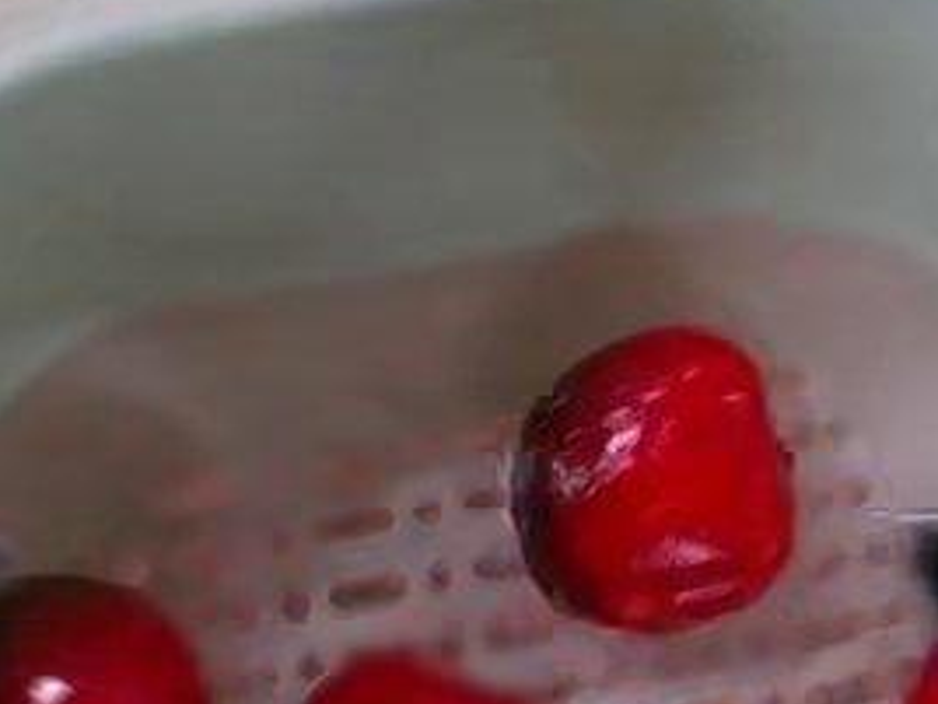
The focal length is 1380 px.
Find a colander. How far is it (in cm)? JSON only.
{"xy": [201, 309], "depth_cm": 16.1}
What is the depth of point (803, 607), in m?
0.16
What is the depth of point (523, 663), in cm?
15.6
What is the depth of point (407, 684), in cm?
14.7
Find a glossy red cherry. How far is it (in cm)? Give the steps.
Location: (652, 467)
Endpoints: (609, 346), (689, 625)
Size in the image = √((689 - 609)² + (625 - 346)²) = 290 px
Actual size ≈ 3.1 cm
Distance = focal length × actual size / size in the image = 1380 × 3.1 / 290 = 14.8 cm
